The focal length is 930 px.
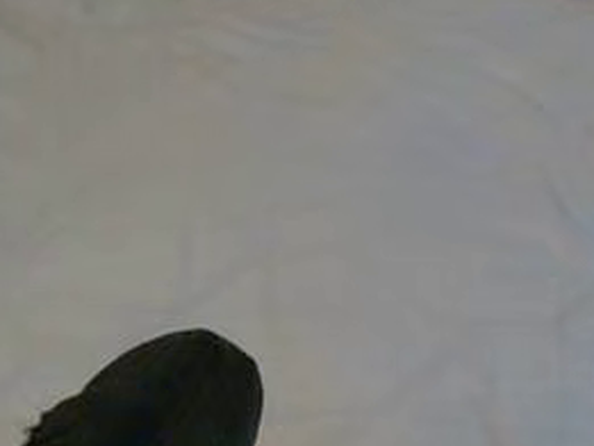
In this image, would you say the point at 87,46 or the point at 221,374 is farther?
the point at 87,46

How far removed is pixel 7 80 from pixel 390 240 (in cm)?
38.4

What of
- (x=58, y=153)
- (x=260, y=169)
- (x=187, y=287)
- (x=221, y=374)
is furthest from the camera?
(x=58, y=153)

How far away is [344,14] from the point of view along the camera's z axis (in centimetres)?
66.2

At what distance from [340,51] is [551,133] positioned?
0.19 meters

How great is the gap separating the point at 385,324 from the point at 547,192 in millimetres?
108

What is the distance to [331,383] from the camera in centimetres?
37.5

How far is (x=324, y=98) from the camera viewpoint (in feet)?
1.87

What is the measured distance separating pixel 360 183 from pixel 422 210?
4.6cm

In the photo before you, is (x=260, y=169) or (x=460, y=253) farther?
(x=260, y=169)

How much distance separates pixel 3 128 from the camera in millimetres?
649

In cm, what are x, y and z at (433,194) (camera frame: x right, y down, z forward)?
(6.8, -1.4, 46.0)

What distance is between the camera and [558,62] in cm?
53.0

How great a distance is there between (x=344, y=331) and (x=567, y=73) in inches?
8.73

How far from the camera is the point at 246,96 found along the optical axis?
59.9 cm

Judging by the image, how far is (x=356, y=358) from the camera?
0.38m

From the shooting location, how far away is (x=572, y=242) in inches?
15.74

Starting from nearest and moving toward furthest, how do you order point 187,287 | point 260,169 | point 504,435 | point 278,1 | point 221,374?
1. point 221,374
2. point 504,435
3. point 187,287
4. point 260,169
5. point 278,1

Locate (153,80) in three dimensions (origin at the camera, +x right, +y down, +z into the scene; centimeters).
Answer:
(-9.1, -9.2, 65.2)

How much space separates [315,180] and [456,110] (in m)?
0.09

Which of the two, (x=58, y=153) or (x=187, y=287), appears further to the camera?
(x=58, y=153)

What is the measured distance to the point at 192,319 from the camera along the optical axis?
43.3cm

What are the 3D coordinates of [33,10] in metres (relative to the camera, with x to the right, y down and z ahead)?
(-0.209, -0.170, 0.827)
